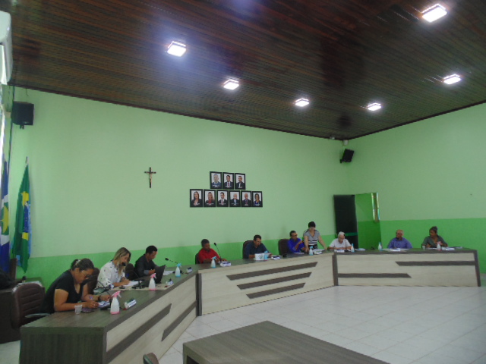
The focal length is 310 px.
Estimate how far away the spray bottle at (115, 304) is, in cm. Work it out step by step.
Endpoints: (115, 292), (115, 314)
True size ≈ 21.0 cm
Apparent size = 314 - 292 = 22 px
Distance = focal length × true size / apparent size = 310 × 21.0 / 22 = 295.9 cm
